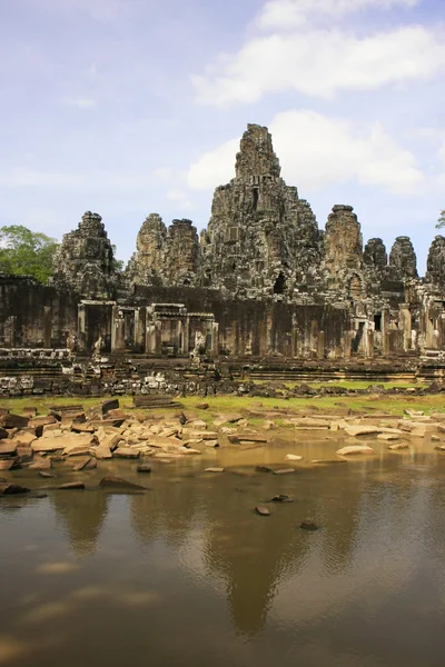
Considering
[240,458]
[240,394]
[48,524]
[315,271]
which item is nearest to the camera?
[48,524]

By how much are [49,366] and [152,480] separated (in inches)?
452

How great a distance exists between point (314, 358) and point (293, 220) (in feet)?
69.1

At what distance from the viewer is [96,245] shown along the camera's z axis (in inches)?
1094

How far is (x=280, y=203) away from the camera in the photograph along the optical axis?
4259 cm

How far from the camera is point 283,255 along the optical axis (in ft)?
112

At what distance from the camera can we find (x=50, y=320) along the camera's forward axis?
2234 centimetres

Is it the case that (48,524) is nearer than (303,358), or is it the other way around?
(48,524)

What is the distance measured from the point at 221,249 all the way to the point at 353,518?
119 feet

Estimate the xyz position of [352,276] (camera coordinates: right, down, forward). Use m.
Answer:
(7.55, -3.34, 33.09)

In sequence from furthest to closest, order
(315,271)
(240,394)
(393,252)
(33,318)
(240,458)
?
(393,252)
(315,271)
(33,318)
(240,394)
(240,458)

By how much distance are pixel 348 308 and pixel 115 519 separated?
24.5m

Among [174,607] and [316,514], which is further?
[316,514]

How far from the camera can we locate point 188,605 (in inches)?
146

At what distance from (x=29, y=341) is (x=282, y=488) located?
1795 cm

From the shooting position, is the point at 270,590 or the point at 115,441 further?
the point at 115,441

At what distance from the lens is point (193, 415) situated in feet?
38.2

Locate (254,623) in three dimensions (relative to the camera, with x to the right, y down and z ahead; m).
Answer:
(0.19, 1.78, 3.49)

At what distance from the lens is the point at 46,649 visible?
3.14 meters

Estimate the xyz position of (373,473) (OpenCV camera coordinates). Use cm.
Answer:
(198, 183, 745)

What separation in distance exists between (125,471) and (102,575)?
10.2 ft

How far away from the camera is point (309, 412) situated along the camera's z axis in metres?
12.4

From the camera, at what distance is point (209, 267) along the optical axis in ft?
128
